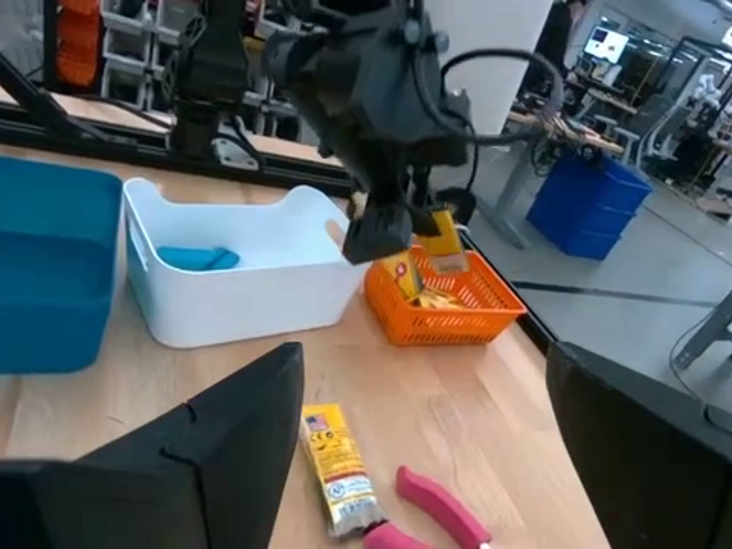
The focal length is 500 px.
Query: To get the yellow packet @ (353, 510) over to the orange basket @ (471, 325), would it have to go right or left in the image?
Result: Right
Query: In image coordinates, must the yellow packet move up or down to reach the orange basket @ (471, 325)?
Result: Up
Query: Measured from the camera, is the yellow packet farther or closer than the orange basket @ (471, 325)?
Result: Closer
